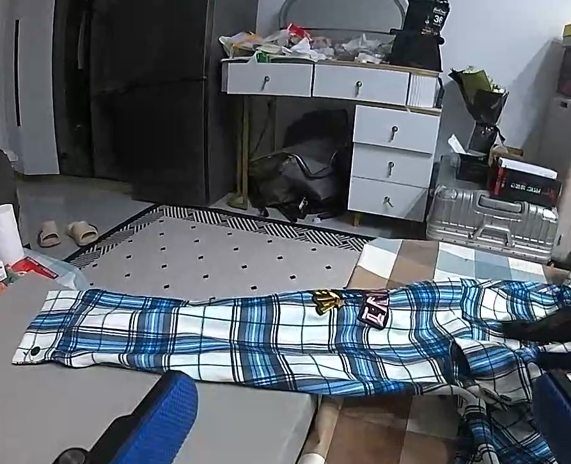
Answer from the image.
[request] How far off is the spot at <547, 59> from the spot at <44, 376>?
(A) 7 ft (B) 4 ft (C) 12 ft
[reply] A
[request] How far off is the spot at <238, 253> from the spot at <243, 10>?
(A) 7 ft (B) 12 ft (C) 21 ft (D) 4 ft
[reply] D
[request] How far off is the spot at <151, 18> from the spot at <156, 370>?
(A) 3 ft (B) 6 ft
[reply] B
[request] Which of the spot at <547, 59> or the spot at <156, 370> is the shorter distance from the camera?
(A) the spot at <156, 370> (B) the spot at <547, 59>
[reply] A
[request] Tell me how far into the scene the spot at <243, 10> sits, measured from the camera.
(A) 20 ft (B) 6 ft (C) 13 ft (D) 9 ft
[reply] B
[request] Depth estimate for the spot at <238, 253>, please.
(A) 9 ft (B) 2 ft (C) 19 ft (D) 5 ft
[reply] D
